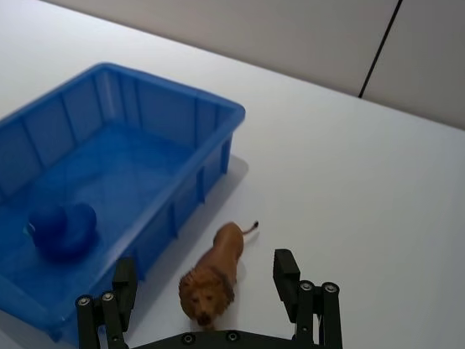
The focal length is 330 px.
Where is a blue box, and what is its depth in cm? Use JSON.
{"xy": [128, 142], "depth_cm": 37.8}
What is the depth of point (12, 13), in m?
0.65
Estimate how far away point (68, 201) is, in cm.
31.5
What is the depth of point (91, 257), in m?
0.27
